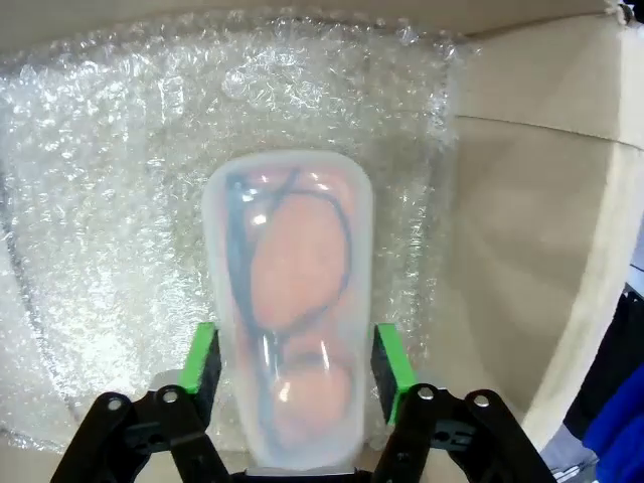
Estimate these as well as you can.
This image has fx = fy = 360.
<question>Report the depth value at the surface at <632, 218>. (in cm) Digits only.</question>
<answer>8.2</answer>
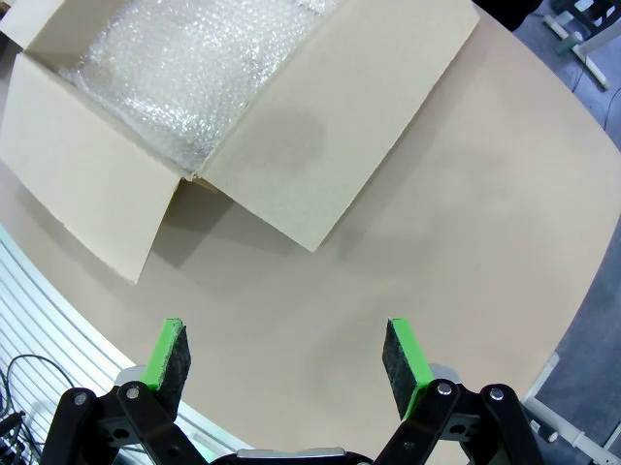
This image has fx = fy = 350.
<question>Report the depth value at the surface at <554, 435>. (in cm) Digits only.</question>
<answer>92.3</answer>
